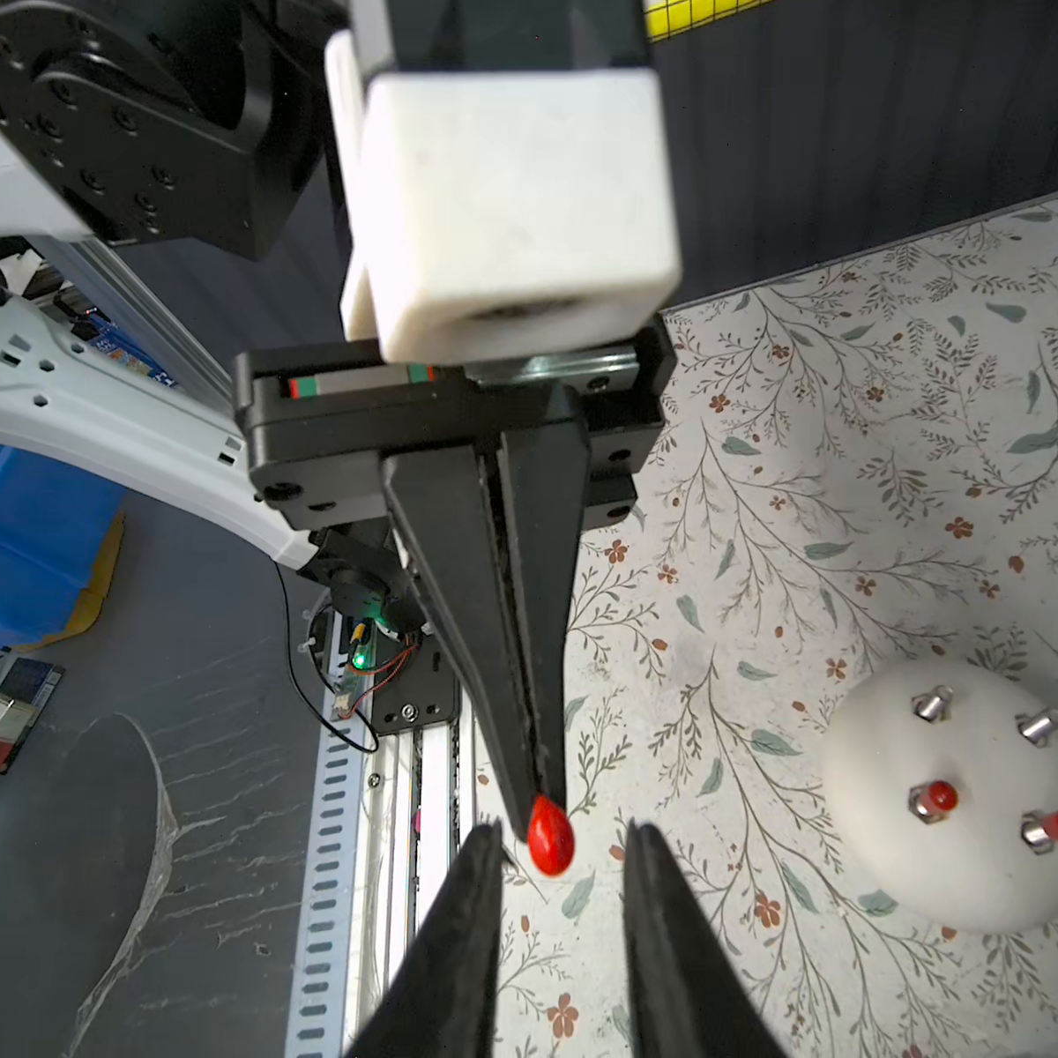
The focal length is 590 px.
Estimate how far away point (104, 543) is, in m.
0.63
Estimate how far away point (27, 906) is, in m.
0.47
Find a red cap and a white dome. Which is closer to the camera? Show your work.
Red cap: at (549, 837), depth ≈ 12.3 cm
White dome: at (969, 882), depth ≈ 25.4 cm
Comparison: 12.3 < 25.4
Closer to the camera: red cap
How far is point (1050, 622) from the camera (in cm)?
38.3
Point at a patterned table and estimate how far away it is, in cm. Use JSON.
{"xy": [1028, 412], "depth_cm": 45.7}
